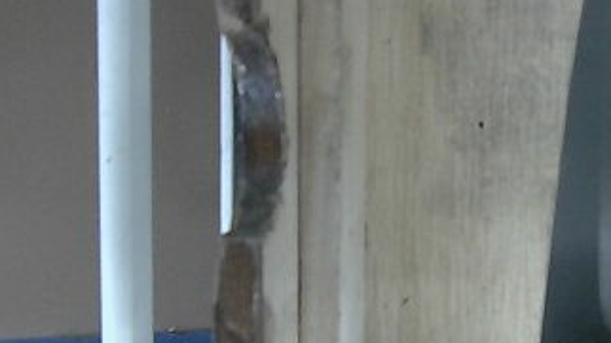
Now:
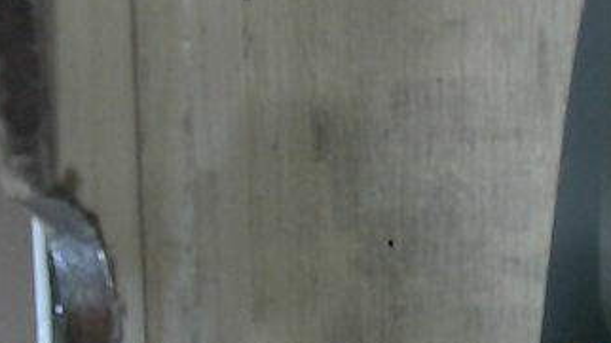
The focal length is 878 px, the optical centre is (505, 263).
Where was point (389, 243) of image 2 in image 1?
[480, 124]
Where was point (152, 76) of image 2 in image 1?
out of view
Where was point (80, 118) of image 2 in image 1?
out of view
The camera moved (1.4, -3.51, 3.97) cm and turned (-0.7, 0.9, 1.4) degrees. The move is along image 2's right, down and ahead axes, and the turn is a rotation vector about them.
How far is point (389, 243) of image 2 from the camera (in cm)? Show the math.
Match in image 1: (480, 124)
Lens distortion: small
Corrected for the turn = (480, 124) rotated by (0.7, -0.9, -1.4) degrees = (463, 114)
Shift in y = 114 − 243 = -129 px
Pixels from centre = 114 − 263 = -149 px
Depth = (focal length × move down − pixels from centre × move ahead) / shift = (878 × (-3.51) − (-149) × 3.97) / (-129) = (-3081.78 − (-591.53)) / (-129) = -2490.25 / (-129) = 19.3 cm
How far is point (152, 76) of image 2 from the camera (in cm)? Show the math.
Match in image 1: out of view, so can't triangulate
Depth by eye ≈ 14.6 cm
